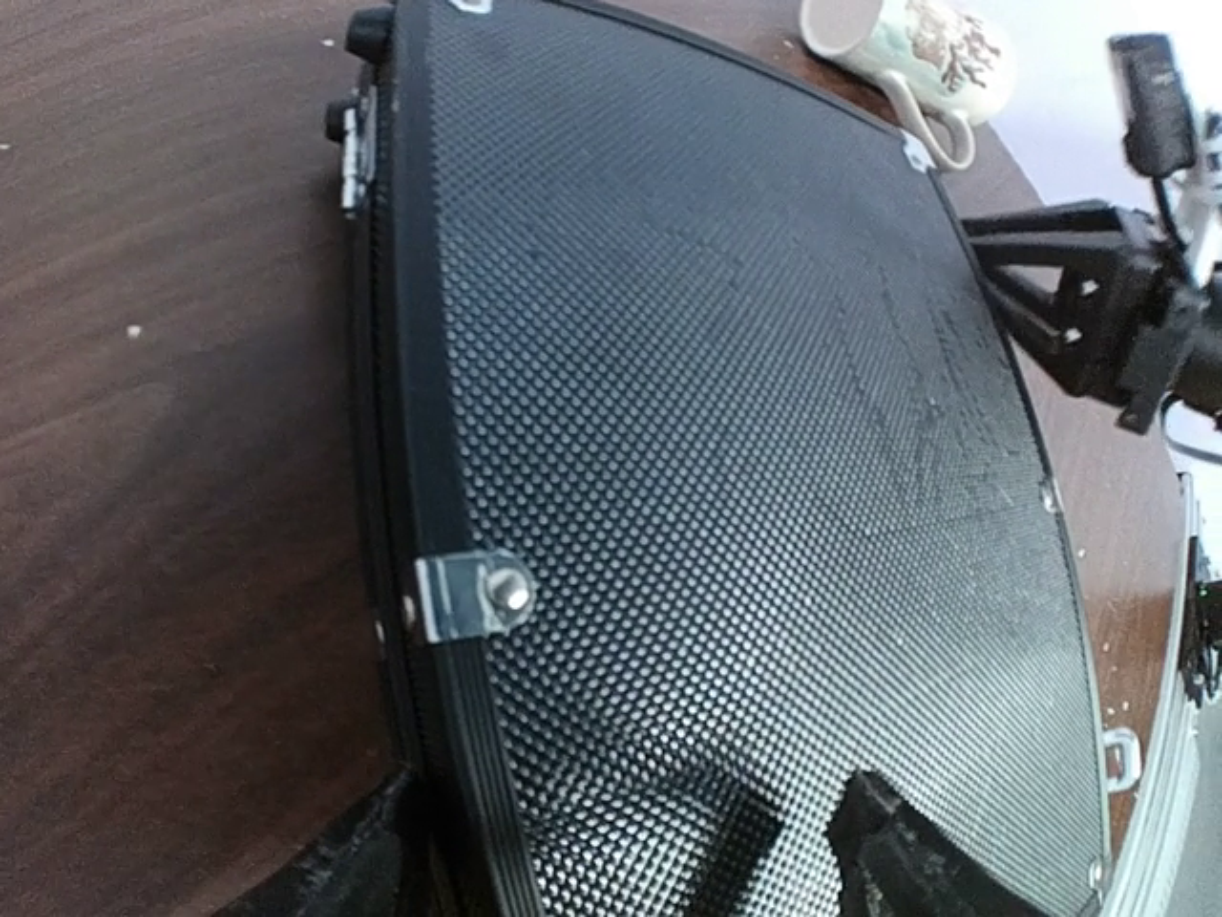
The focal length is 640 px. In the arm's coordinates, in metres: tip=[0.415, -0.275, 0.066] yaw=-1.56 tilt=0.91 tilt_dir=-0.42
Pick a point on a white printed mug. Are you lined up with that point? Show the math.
White printed mug: at (944, 65)
Going straight down, the gripper lands at: (634, 810)
Offset right in the image ≈ 0.217 m
Offset up in the image ≈ 0.374 m
Image right, in the arm's axes = (cos(yaw), sin(yaw)) = (cos(-1.56), sin(-1.56)) = (0.011, -1.000)
Image up, in the arm's axes = (-sin(yaw), cos(yaw)) = (1.000, 0.011)
Move = offset right × image right + offset up × image up = 0.217 × (0.011, -1.000) + 0.374 × (1.000, 0.011) = (0.376, -0.213) m
New position = tip + move = (0.415, -0.275) + (0.376, -0.213) = (0.791, -0.488) m
Distance to move = √(0.376² + (-0.213)²) = 0.432 m
Lined up (within 0.02 m)? 0.432 ≥ 0.02, so no
